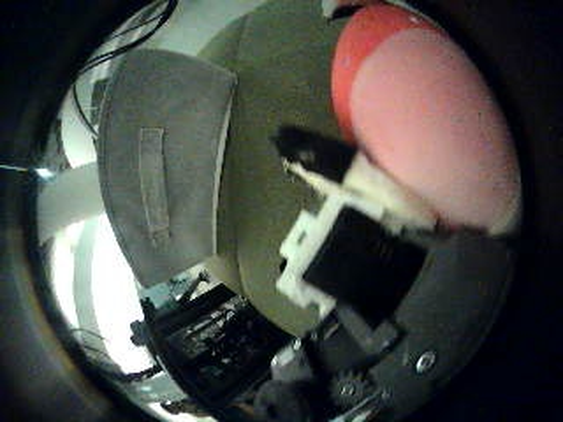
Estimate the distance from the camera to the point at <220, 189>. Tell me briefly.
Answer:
The point at <220, 189> sits about 193 mm away.
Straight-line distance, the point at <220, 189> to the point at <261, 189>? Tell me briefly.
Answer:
Around 90 mm.
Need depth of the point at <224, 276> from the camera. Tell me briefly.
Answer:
Roughly 288 mm from the viewpoint.
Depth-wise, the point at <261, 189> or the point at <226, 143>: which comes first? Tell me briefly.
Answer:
I'd say the point at <261, 189>.
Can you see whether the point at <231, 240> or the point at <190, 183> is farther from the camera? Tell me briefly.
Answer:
It's the point at <231, 240>.
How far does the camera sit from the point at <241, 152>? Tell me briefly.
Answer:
About 145 mm.
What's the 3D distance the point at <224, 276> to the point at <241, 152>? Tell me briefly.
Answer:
290 mm
